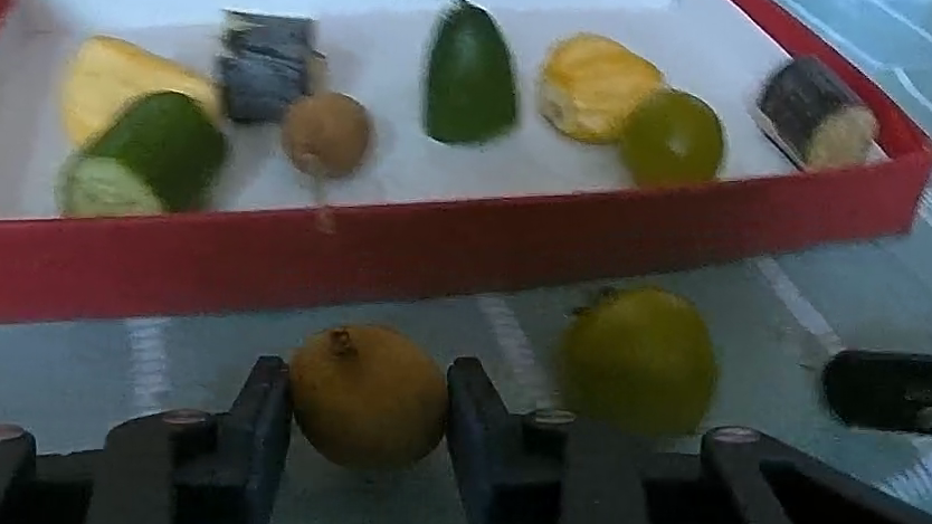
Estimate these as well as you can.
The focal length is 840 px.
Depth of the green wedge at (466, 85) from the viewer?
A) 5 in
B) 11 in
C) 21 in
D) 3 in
B
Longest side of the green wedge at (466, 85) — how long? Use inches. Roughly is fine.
2 in.
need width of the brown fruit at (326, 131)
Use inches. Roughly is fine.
1 in.
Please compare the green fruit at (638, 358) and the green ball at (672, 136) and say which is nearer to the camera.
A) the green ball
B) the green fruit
B
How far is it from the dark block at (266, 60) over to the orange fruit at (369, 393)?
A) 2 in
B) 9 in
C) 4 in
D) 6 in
D
